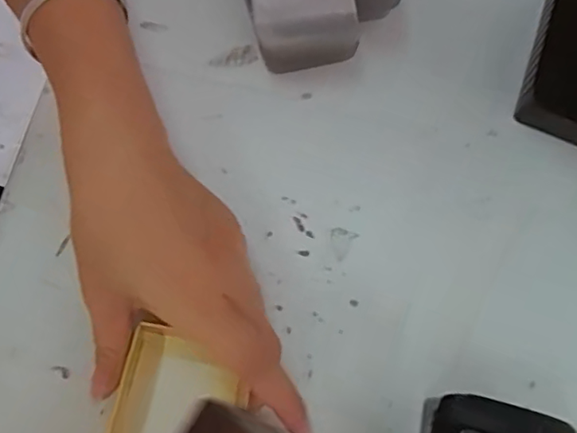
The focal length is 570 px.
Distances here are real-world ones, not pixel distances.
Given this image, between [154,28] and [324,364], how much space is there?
0.218 m

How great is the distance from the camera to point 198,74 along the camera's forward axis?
0.336 meters

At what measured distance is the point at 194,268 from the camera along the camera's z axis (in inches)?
9.36

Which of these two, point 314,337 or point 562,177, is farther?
point 562,177

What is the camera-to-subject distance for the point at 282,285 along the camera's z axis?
311 millimetres

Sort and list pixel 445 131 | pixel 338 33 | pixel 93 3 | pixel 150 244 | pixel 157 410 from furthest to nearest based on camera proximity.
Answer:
pixel 445 131
pixel 338 33
pixel 157 410
pixel 93 3
pixel 150 244

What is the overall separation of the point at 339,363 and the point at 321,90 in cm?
15.6

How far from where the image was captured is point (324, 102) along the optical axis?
346 mm

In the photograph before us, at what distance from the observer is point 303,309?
31.0cm

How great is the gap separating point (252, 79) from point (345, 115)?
0.196 ft

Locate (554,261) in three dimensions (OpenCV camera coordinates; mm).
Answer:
(145, 22, 341)

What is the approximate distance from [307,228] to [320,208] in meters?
0.014

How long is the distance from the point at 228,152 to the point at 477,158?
0.148 metres

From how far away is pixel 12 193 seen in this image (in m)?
0.300

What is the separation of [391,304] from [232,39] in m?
0.182

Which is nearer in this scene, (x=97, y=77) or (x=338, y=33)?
(x=97, y=77)

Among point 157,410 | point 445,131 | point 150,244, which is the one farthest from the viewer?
point 445,131

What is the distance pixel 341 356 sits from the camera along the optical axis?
31.0 centimetres

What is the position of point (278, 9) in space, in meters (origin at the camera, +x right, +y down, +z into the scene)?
(-0.006, -0.117, 0.313)

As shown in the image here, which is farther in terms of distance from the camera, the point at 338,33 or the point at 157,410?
the point at 338,33

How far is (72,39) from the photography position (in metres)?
0.247

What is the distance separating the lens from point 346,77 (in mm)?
351

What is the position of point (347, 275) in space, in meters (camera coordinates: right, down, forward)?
(0.030, 0.030, 0.320)
